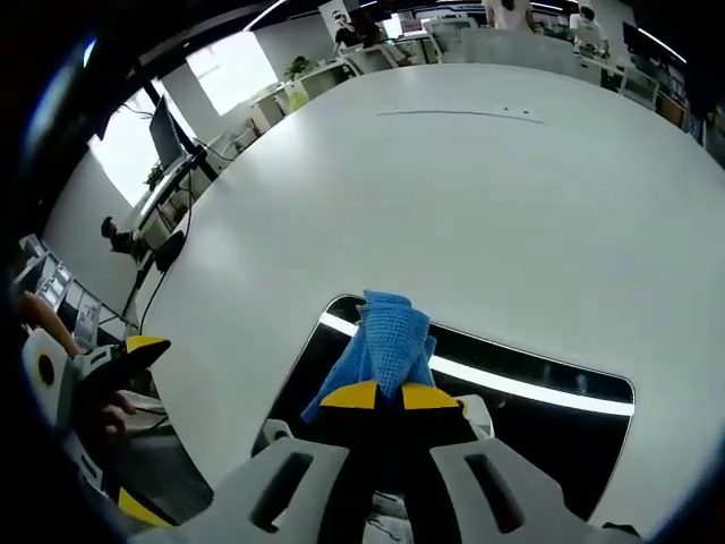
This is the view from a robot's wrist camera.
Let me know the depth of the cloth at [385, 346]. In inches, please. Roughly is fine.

4

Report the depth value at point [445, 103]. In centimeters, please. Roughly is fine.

34

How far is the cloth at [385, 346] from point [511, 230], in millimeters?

137

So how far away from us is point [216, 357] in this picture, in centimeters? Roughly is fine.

19

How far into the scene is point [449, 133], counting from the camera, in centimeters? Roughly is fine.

27

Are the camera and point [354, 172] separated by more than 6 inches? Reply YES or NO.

YES

